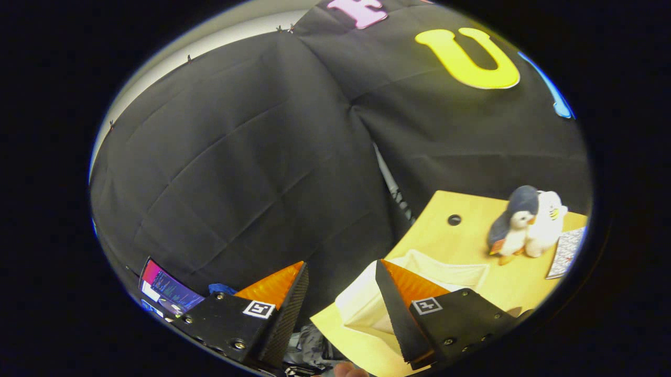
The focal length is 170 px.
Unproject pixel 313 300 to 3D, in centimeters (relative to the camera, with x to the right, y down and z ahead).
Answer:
(-16.3, 72.5, 84.6)

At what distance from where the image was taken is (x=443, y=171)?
67.1cm

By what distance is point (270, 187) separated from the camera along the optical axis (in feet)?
2.123

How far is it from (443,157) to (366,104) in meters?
0.457

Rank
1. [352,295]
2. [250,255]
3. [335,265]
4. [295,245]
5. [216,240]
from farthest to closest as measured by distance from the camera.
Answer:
[335,265], [295,245], [250,255], [216,240], [352,295]

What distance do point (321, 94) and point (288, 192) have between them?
53.6 cm

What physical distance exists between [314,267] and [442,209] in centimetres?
68.4

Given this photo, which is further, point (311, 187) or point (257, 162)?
point (311, 187)

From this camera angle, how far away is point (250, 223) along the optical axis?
0.625m

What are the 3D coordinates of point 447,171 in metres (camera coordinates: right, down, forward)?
(0.477, -0.122, 0.654)

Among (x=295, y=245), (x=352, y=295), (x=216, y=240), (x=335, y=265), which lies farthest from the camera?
(x=335, y=265)

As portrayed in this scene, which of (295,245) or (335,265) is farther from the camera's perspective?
(335,265)

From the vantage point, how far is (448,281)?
305mm

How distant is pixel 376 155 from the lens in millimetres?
893

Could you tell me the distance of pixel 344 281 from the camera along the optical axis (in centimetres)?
92.5

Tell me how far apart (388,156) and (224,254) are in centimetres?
98.7

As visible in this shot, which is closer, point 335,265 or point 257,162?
point 257,162

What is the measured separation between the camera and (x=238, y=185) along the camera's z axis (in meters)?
0.580

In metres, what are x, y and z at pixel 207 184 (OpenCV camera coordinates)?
(-0.504, -0.049, 0.511)

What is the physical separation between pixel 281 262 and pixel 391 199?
2.470 ft

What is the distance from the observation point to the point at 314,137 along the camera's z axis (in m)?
0.700

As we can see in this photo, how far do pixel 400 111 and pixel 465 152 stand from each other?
33.3 centimetres

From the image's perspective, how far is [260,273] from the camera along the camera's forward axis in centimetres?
67.0
